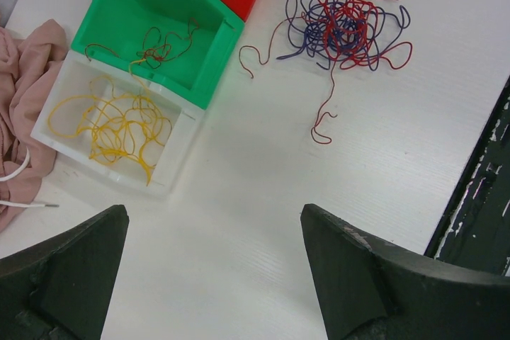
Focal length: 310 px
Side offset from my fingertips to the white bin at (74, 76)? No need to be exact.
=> Left: 0.18 metres
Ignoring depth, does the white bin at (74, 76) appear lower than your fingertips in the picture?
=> No
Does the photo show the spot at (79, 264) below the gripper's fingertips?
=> Yes
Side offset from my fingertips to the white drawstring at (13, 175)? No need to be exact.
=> Left: 0.27 metres
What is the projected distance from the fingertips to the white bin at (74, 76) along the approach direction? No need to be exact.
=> About 0.26 metres
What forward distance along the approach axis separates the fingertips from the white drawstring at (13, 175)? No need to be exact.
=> About 0.18 metres
